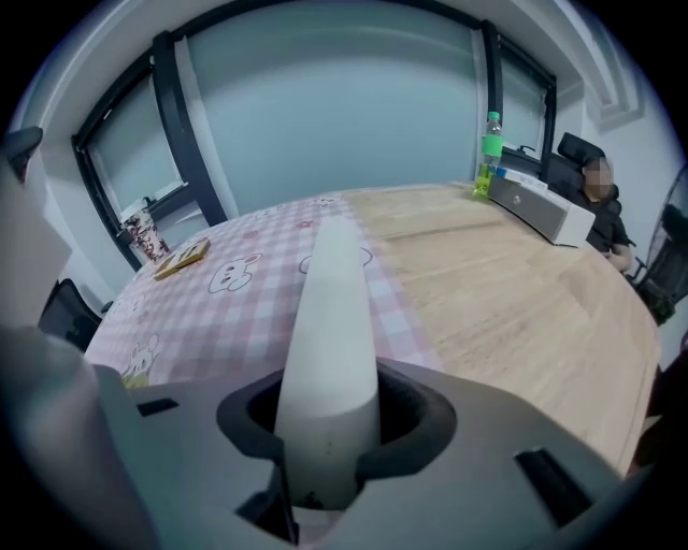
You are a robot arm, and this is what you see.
<question>Where in the image can you see the pink checked cloth? Not visible? Then just say "missing".</question>
<answer>(242, 306)</answer>
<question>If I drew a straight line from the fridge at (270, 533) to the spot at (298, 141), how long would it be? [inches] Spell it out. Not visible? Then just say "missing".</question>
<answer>missing</answer>
